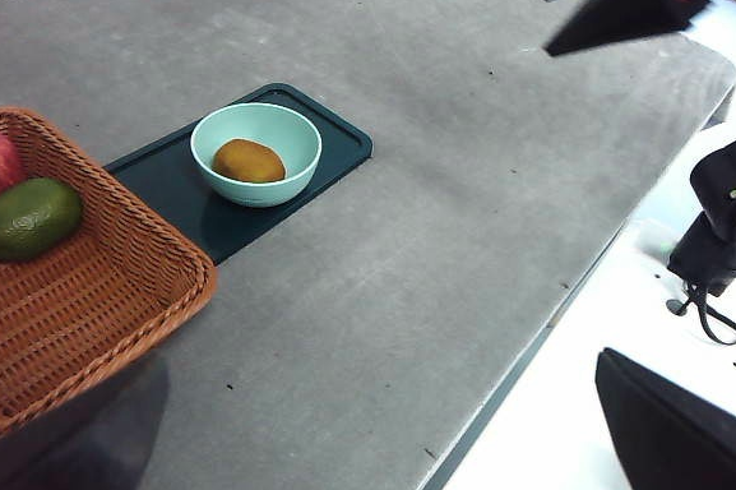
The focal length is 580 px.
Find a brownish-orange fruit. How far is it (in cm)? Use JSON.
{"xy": [250, 161], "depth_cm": 54.3}
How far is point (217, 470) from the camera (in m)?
0.402
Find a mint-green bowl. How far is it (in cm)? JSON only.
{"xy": [292, 132], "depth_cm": 59.6}
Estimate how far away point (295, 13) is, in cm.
83.1
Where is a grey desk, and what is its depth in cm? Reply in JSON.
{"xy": [413, 280], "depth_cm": 53.7}
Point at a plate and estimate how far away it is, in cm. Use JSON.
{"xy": [336, 144], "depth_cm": 64.9}
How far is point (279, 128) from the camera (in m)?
0.599
